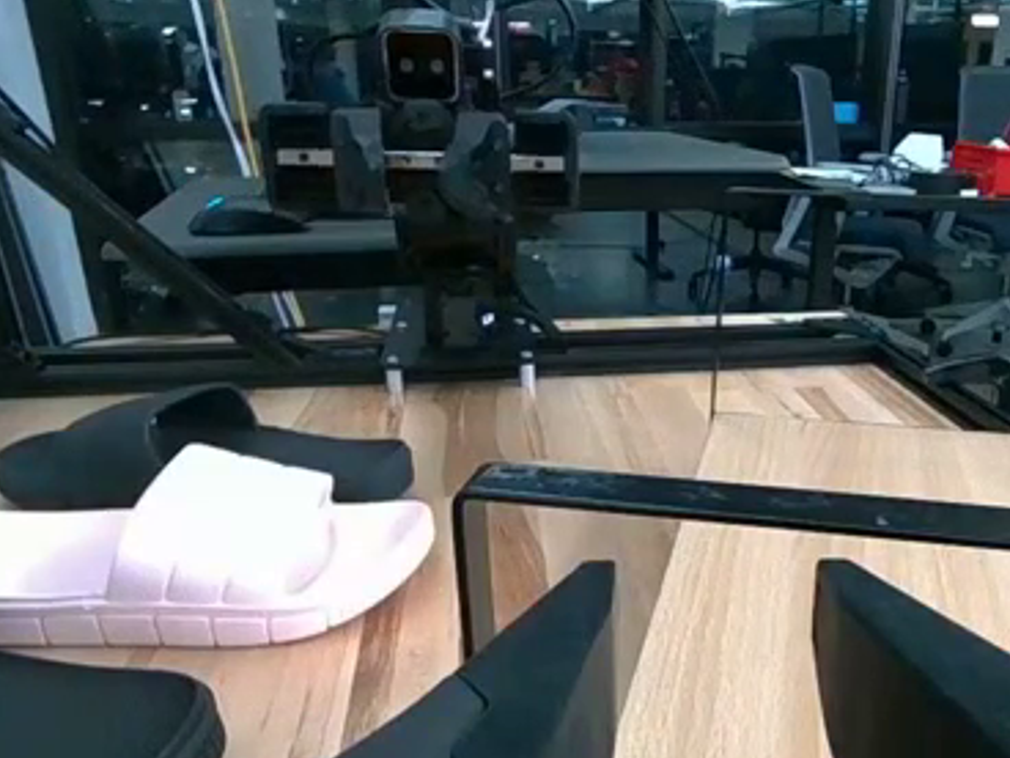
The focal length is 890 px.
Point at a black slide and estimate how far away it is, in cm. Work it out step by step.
Position in the image: (86, 468)
Edge pixels: (0, 451), (395, 440)
Span in pixels = sqrt((395 - 0)^2 + (451 - 440)^2) = 395 px
Physical span: about 22.9 cm
Depth = focal length * physical span / span in pixels = 890 * 22.9 / 395 = 51.6 cm
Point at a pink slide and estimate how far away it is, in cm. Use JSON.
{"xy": [237, 564], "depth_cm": 38.5}
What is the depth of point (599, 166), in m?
1.082
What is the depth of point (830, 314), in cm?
90.1
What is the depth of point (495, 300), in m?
0.753
